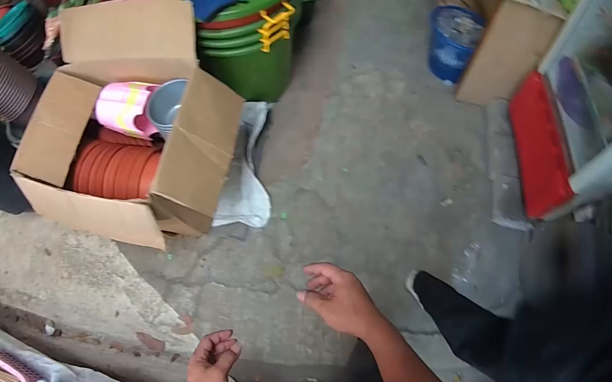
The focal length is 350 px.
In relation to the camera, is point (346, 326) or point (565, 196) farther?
point (565, 196)

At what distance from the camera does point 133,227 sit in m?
0.913

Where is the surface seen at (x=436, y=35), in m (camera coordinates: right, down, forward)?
(0.614, -0.720, 1.414)

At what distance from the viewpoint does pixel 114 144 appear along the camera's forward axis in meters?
1.178

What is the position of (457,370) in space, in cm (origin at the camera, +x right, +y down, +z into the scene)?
(63.6, 71.3, 118.6)

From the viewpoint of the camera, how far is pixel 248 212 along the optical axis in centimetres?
134.3

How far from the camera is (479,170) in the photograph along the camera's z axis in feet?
4.590

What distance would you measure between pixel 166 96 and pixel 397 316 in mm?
1151

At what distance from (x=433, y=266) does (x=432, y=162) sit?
44.9cm

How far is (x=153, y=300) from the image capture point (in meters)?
1.253

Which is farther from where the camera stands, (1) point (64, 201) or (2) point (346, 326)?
(1) point (64, 201)

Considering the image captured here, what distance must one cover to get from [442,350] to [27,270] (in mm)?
1933

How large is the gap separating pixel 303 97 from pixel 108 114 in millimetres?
852

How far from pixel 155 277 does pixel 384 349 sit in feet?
3.801

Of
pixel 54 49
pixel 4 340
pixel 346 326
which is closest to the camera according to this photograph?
pixel 346 326

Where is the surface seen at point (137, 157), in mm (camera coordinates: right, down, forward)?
(-601, -127, 1145)

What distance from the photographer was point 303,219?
1378mm

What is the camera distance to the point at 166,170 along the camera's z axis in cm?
89.7

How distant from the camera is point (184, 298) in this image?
1.264m

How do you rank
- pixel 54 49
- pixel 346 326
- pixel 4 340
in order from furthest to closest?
pixel 54 49
pixel 4 340
pixel 346 326

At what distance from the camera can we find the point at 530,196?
3.843 ft

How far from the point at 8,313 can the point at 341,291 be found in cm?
176.1

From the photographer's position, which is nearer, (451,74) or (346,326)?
(346,326)
